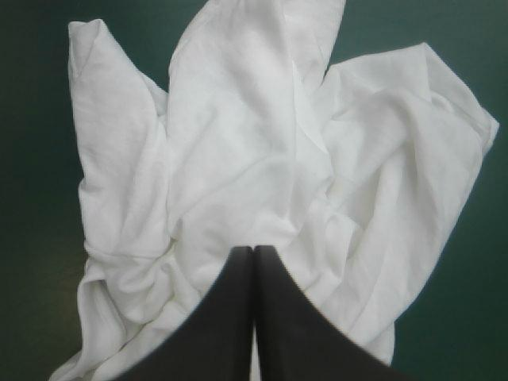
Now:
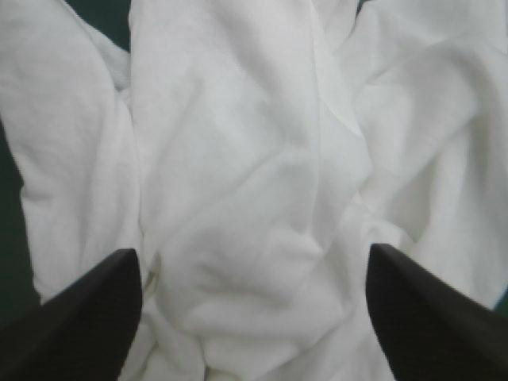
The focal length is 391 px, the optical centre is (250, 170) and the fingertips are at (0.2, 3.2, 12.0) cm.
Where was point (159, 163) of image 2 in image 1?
[183, 163]
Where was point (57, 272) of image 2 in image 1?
[103, 238]
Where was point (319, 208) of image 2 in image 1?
[294, 197]
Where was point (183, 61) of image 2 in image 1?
[204, 97]
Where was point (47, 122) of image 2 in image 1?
[108, 133]
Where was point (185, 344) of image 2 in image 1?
[193, 292]
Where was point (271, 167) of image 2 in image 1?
[261, 166]
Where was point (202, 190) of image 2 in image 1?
[212, 181]
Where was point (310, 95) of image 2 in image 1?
[290, 121]
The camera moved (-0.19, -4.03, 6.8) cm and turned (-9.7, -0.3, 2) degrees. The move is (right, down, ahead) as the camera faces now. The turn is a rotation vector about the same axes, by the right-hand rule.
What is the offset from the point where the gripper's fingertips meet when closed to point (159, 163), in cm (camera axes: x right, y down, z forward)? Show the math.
Same point in image 1: (183, 163)
Lens distortion: small
With the camera's turn undone = (183, 163) rotated by (9.7, 0.3, -2) degrees = (183, 98)
Shift in y = 98 - 163 = -65 px
Pixels from centre = 98 - 170 = -72 px
Depth = (focal length * move down - pixels from centre * move ahead) / shift = (391 * (-4.03) - (-72) * 6.8) / (-65) = (-1575.73 - (-489.6)) / (-65) = -1086.13 / (-65) = 16.7 cm
Right of the camera = (x - centre x) * depth / focal length = (159 - 250) * 16.7 / 391 = -3.9 cm
Down from the camera = (y - centre y) * depth / focal length = (163 - 170) * 16.7 / 391 = -0.3 cm
From the fingertips = (right, down, depth) - fingertips = (-3.9, -0.3, 16.7) - (0.2, 3.2, 12.0) = (-4.1, -3.5, 4.7) cm
Between the fingers? no
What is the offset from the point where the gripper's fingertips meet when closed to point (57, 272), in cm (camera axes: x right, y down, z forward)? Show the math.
Same point in image 1: (103, 238)
Lens distortion: small
With the camera's turn undone = (103, 238) rotated by (9.7, 0.3, -2) degrees = (109, 176)
Shift in y = 176 - 272 = -96 px
Pixels from centre = 176 - 170 = 6 px
Depth = (focal length * move down - pixels from centre * move ahead) / shift = (391 * (-4.03) - 6 * 6.8) / (-96) = (-1575.73 - 40.8) / (-96) = -1616.53 / (-96) = 16.8 cm
Right of the camera: about -8.2 cm
Down from the camera: about 4.3 cm
From the fingertips = (right, down, depth) - fingertips = (-8.2, 4.3, 16.8) - (0.2, 3.2, 12.0) = (-8.4, 1.1, 4.8) cm
Between the fingers? no
